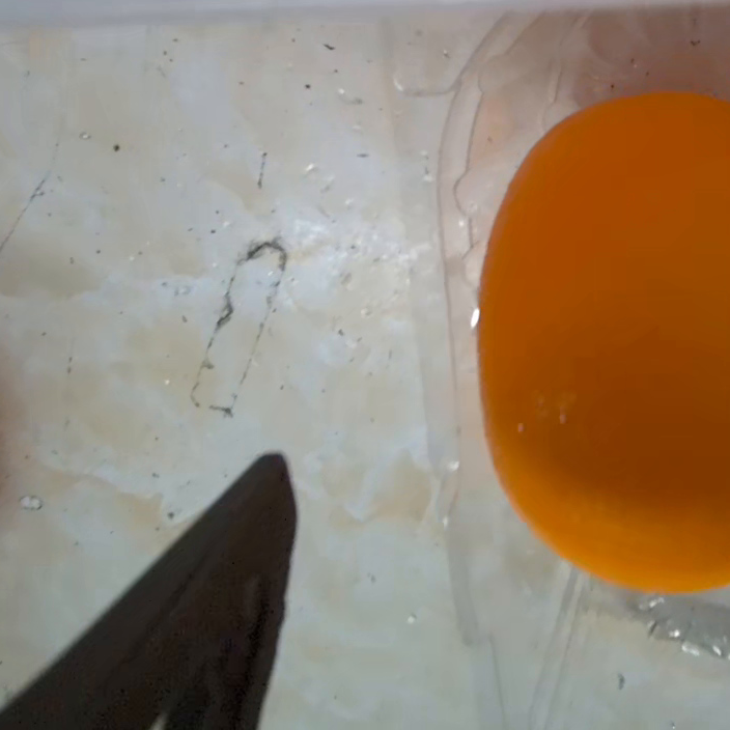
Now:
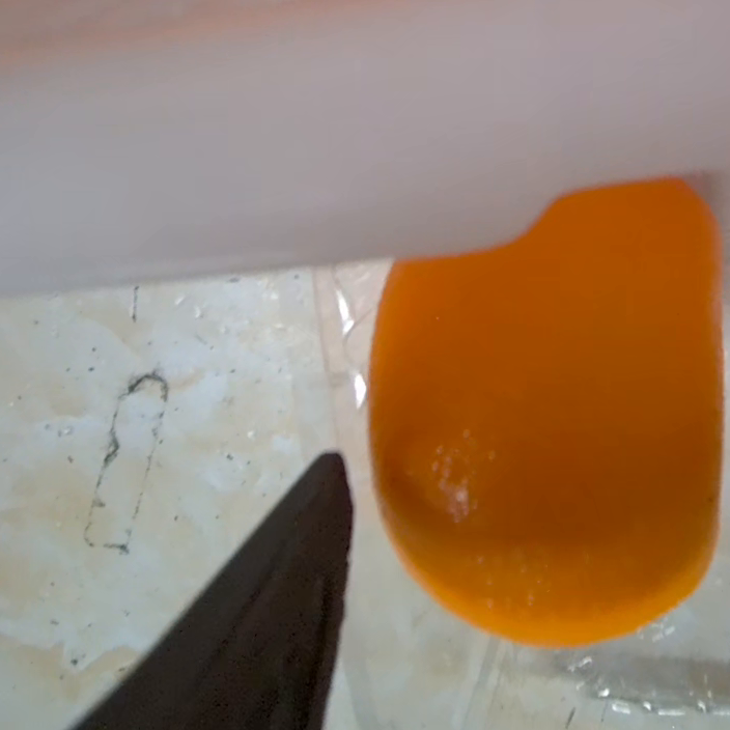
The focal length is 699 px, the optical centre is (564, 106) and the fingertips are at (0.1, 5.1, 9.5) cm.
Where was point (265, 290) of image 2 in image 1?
[393, 169]
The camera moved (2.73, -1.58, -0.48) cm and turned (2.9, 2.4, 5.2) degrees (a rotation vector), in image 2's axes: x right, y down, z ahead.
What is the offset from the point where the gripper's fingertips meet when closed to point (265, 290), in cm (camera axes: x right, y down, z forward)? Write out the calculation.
Match in image 1: (393, 169)
Lens distortion: small
Corrected for the turn = (393, 169) rotated by (-2.9, -2.4, -5.2) degrees = (369, 223)
Shift in x = 369 - 265 = 104 px
Pixels from centre = 369 - 564 = -195 px
Depth = (focal length * move right - pixels from centre * move ahead) / shift = (699 * 2.73 - (-195) * (-0.48)) / 104 = (1908.27 - 93.6) / 104 = 1814.67 / 104 = 17.4 cm
Right of the camera ~ -7.5 cm
Down from the camera ~ 4.3 cm
Offset = (right, down, depth) - fingertips = (-7.5, 4.3, 17.4) - (0.1, 5.1, 9.5) = (-7.6, -0.8, 7.9) cm
If I closed now, would that point be between the fingertips? no
